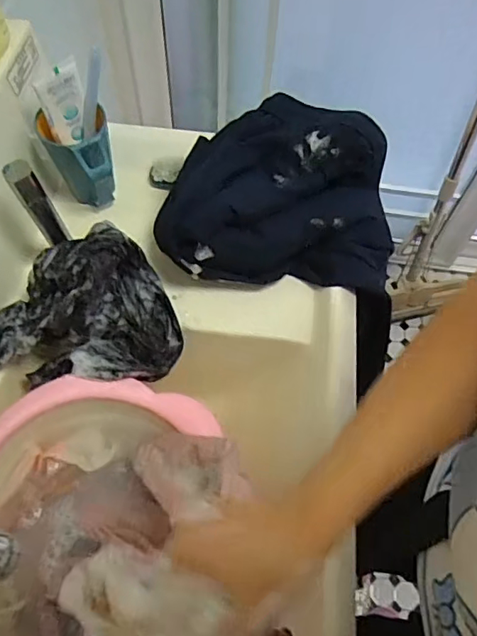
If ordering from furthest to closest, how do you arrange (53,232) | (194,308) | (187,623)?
(194,308)
(53,232)
(187,623)

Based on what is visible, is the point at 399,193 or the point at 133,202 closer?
the point at 133,202

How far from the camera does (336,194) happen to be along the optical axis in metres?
0.555

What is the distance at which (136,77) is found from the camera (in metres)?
1.051

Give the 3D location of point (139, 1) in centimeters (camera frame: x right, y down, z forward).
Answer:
(-18.5, -59.0, 91.7)

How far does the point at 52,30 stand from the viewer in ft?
3.009

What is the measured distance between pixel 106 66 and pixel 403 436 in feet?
3.097

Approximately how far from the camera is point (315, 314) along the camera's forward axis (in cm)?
57.7

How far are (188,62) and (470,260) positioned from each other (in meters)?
1.012

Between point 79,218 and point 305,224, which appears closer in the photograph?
point 305,224

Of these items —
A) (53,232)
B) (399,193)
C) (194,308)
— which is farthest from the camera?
(399,193)

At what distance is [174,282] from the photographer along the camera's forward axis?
59.3 cm

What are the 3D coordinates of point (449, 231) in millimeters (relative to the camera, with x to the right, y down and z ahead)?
(582, -246, 1440)

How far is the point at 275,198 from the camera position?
541 mm

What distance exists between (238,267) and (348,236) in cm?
12.4

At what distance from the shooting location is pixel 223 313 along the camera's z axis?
586 millimetres

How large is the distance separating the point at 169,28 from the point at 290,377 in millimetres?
782

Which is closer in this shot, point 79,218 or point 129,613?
point 129,613

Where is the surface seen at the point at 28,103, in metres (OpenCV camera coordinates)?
(-0.222, -0.229, 0.541)

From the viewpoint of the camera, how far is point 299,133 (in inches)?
22.34

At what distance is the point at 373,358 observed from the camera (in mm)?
603

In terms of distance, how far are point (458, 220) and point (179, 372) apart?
1.094 m

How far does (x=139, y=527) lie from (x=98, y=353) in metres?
0.165
